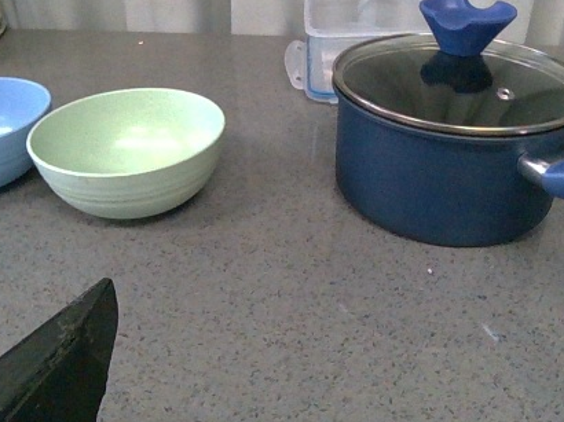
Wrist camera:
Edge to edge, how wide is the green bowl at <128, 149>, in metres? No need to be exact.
I'd put it at 0.12 m.
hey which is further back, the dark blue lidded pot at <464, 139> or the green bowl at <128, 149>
The green bowl is further away.
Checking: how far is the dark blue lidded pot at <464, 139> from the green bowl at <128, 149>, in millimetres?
About 260 mm, straight-line.
